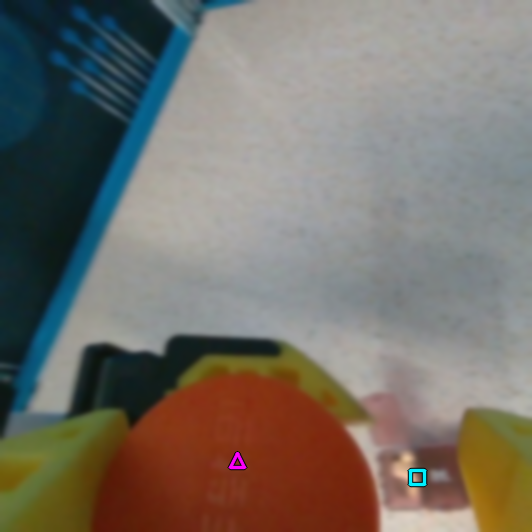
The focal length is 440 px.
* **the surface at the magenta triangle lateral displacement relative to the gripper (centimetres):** left: 1
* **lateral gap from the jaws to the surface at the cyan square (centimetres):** right: 9
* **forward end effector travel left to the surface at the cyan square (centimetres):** 13
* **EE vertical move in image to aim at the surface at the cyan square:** down
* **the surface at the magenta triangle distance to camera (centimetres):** 7
